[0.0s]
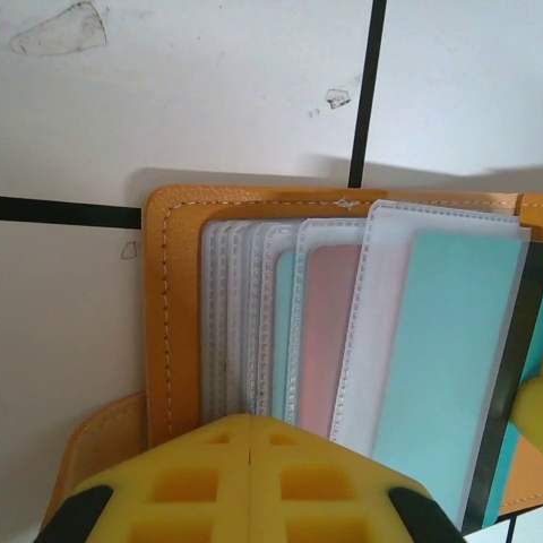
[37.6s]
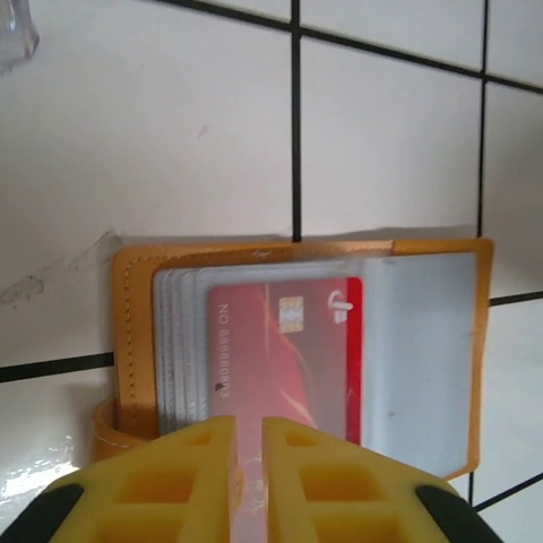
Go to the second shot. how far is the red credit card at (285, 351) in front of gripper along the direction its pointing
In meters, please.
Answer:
0.043
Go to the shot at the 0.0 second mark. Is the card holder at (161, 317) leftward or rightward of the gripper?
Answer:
left
